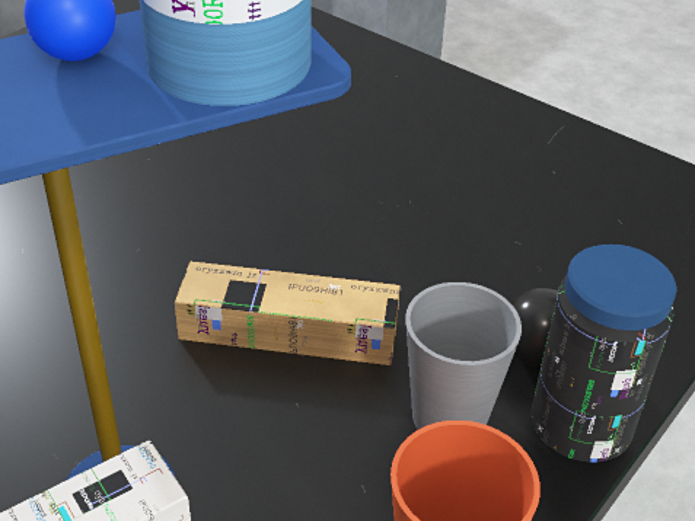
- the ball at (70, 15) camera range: 17 in
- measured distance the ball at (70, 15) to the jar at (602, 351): 14 in
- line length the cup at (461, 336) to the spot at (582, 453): 4 in
